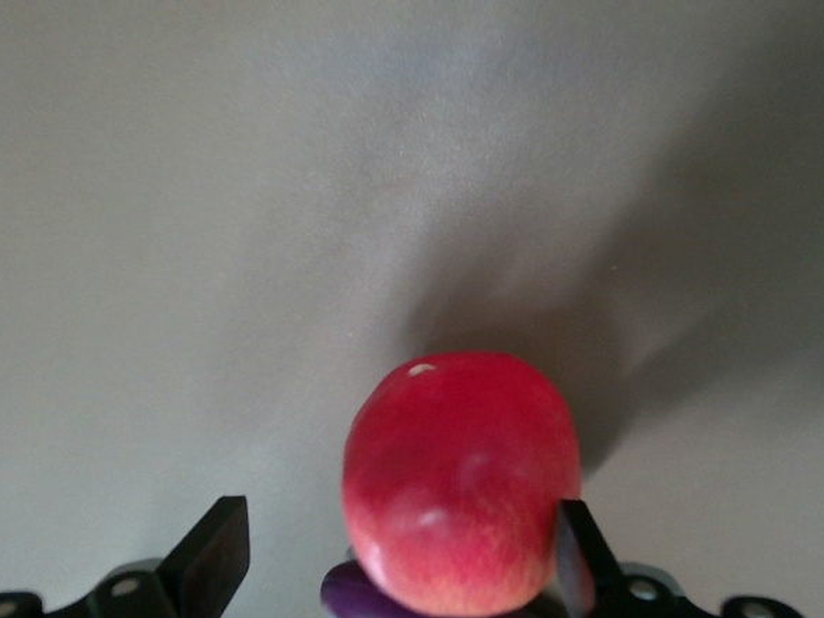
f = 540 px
How far should the hand move laterally to line up with the red fruit (mm)? right 15 millimeters
Up-down offset from the TCP line to the red fruit, per the wrist camera (mm)? up 27 millimeters
